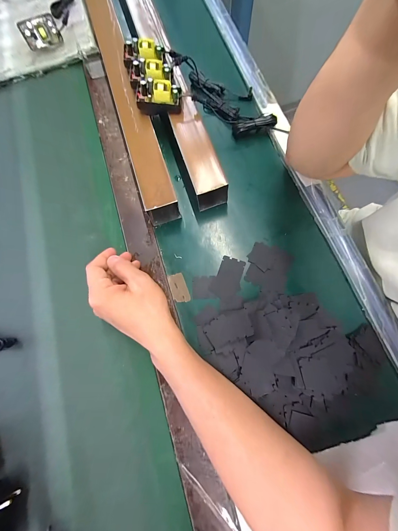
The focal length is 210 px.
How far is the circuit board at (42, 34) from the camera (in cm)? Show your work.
Edges: (24, 40), (57, 26)
Actual size ~ 7.3 cm
Apparent size = sqrt((57 - 24)**2 + (40 - 26)**2) = 36 px
Depth = focal length * actual size / apparent size = 210 * 7.3 / 36 = 42.6 cm
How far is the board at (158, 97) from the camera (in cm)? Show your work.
Edges: (135, 97), (182, 97)
Actual size ~ 7.3 cm
Apparent size = 182 - 135 = 47 px
Depth = focal length * actual size / apparent size = 210 * 7.3 / 47 = 32.6 cm
